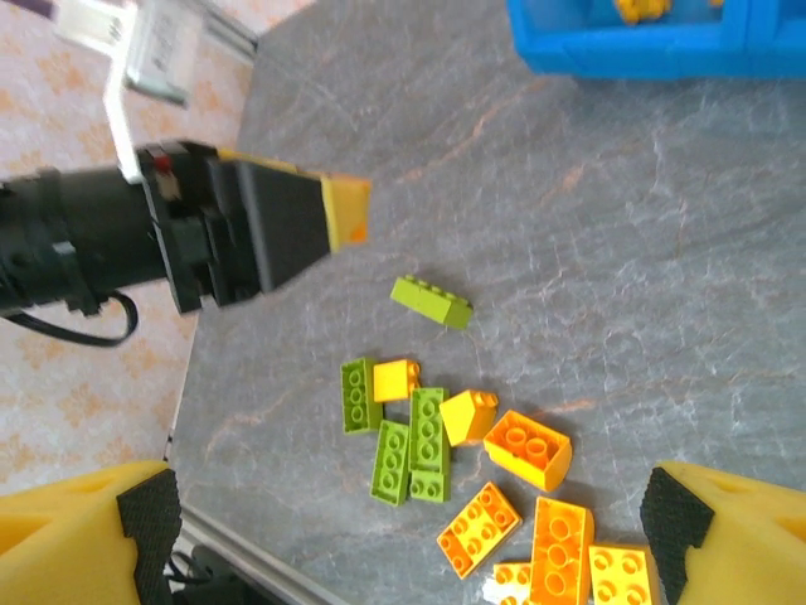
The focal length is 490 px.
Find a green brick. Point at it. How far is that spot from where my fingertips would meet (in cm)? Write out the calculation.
Where the fingertips would meet: pixel (410, 483), depth: about 9.3 cm
Green brick: pixel (443, 308), depth: about 38.6 cm
Forward = object depth - fingertip depth = 38.6 - 9.3 = 29.3 cm
Right of the fingertips: about 2.8 cm
Down from the fingertips: about -2.8 cm
Straight-line distance = sqrt(forward^2 + right^2 + down^2) = sqrt(29.3^2 + 2.8^2 + (-2.8)^2) = 29.6 cm
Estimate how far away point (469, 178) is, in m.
0.439
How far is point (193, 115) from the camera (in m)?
0.784
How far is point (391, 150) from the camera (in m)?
0.516
